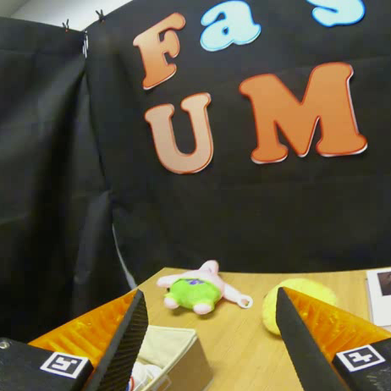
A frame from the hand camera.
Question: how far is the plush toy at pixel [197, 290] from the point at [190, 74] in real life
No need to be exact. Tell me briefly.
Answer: approx 0.88 meters

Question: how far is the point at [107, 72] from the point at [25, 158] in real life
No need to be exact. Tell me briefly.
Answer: approx 0.66 meters

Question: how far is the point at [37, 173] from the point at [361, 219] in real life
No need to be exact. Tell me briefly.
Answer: approx 1.19 meters

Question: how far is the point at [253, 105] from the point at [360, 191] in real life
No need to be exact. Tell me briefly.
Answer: approx 0.47 meters

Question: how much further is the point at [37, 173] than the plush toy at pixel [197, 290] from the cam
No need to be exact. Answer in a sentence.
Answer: The point at [37, 173] is 0.35 meters farther back.

